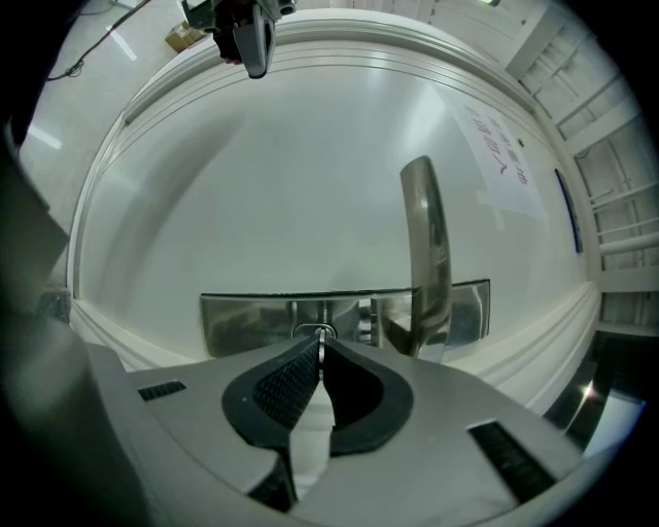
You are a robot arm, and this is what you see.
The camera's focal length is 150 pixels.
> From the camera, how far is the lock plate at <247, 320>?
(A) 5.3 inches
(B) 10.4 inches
(A)
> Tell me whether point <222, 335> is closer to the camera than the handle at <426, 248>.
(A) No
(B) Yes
(A)
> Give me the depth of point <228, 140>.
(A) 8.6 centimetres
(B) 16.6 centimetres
(B)
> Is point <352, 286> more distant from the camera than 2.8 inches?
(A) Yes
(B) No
(A)
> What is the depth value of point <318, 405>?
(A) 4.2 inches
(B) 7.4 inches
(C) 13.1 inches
(A)
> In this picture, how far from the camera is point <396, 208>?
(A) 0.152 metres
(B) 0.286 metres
(A)
